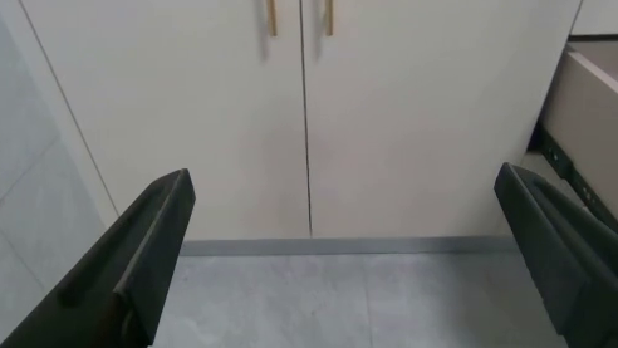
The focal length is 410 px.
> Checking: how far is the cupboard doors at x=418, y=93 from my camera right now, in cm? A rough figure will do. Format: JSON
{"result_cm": 69}
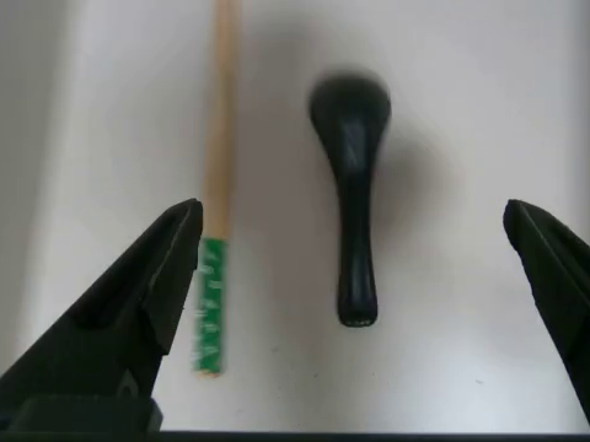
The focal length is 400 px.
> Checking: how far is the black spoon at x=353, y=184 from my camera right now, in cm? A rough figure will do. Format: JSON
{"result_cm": 22}
